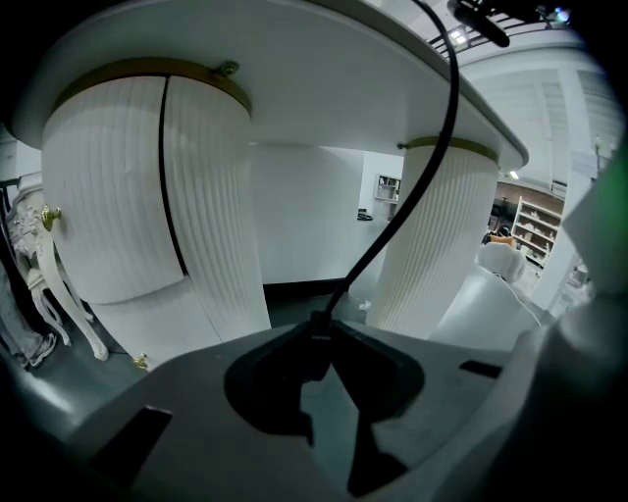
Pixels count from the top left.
Operator: Find the depth of pixel <213, 139>. Measure in inches.
Robot: around 5 in
Operator: Find the depth of pixel <280, 223>. Measure in inches.
Robot: around 24 in
Operator: Find the depth of pixel <205, 130>. Measure in inches.
Robot: around 5 in
Operator: Find the depth of pixel <218, 245>. Measure in inches.
Robot: around 7 in
Operator: Find the depth of pixel <313, 177>. Measure in inches.
Robot: around 22 in
Operator: Find the depth of pixel <393, 159>. Measure in inches.
Robot: around 124 in
Operator: Looking at this photo, what's the depth of pixel <344, 142> in inches?
Robot: around 17 in
